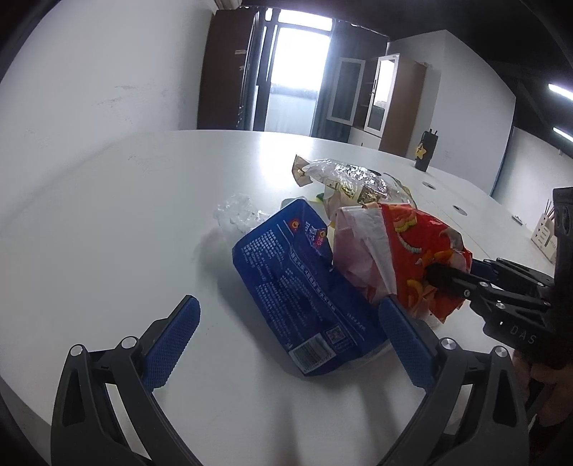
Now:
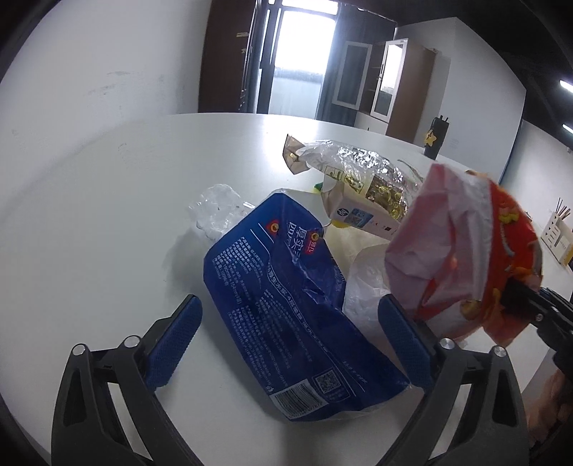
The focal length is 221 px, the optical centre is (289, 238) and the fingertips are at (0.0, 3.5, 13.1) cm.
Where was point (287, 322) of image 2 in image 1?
[303, 293]
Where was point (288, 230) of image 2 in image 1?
[304, 227]
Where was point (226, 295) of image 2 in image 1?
[253, 274]
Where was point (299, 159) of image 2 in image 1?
[305, 174]
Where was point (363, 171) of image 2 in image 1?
[355, 183]
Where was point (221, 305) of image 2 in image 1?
[249, 282]
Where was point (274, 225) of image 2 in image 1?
[294, 223]
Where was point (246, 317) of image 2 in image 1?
[270, 290]
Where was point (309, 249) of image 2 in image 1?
[318, 242]
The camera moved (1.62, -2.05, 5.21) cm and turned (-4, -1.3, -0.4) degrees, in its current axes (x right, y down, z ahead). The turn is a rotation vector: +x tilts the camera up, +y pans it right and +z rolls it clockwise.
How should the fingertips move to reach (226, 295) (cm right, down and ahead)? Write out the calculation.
Match in image 1: (253, 274)
Lens distortion: too large to triangulate
Depth by eye ≈ 14.9 cm
Right of the camera ≈ -4.5 cm
Down from the camera ≈ 4.1 cm
Offset = (right, down, depth) - fingertips = (-4.5, 4.1, 14.9) - (0.0, 3.5, 13.1) = (-4.5, 0.6, 1.8) cm
Between the fingers? no
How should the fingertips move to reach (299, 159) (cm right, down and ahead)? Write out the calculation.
Match in image 1: (305, 174)
Lens distortion: small
Corrected for the turn = (305, 174) rotated by (4, 1.3, 0.4) degrees = (311, 157)
Disparity in x = 311 - 299 = 12 px
Pixels from centre = 311 - 289 = 22 px
Depth = (focal length × move right - pixels from centre × move ahead) / disparity = (221 × 1.62 - 22 × 5.21) / 12 = (358.02 - 114.62) / 12 = 243.4 / 12 = 20.3 cm
Right of the camera ≈ 1.0 cm
Down from the camera ≈ -7.5 cm
Offset = (right, down, depth) - fingertips = (1.0, -7.5, 20.3) - (0.0, 3.5, 13.1) = (1.0, -11.0, 7.2) cm
Between the fingers? no
